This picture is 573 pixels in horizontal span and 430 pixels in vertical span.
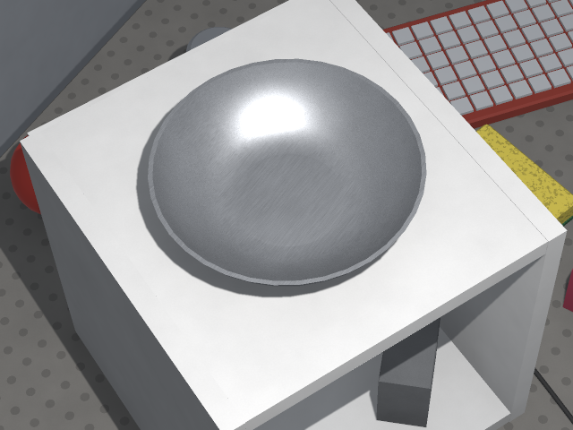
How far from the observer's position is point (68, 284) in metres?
1.141

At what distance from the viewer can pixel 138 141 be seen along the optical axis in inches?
39.90

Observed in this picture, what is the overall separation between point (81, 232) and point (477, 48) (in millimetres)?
525

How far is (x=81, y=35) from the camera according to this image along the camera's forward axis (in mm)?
1678

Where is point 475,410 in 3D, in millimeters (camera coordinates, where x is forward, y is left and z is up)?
(1166, -148, -153)

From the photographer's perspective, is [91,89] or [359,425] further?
[91,89]

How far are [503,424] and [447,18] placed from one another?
0.411 m

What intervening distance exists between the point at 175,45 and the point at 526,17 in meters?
0.330

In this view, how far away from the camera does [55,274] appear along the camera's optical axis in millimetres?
1265

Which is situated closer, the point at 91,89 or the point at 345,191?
the point at 345,191

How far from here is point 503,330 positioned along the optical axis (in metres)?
1.096

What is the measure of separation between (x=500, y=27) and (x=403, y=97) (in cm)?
38.5

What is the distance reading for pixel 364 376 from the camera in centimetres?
118.6

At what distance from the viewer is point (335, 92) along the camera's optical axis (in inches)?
39.30

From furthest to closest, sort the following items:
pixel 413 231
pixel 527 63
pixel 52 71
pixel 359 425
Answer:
1. pixel 52 71
2. pixel 527 63
3. pixel 359 425
4. pixel 413 231

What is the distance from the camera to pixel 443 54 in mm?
1367

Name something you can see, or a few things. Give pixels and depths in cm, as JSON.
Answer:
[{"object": "bowl", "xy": [286, 172], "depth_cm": 99.1}]

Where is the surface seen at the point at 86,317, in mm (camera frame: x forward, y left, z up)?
(1143, 154, -79)
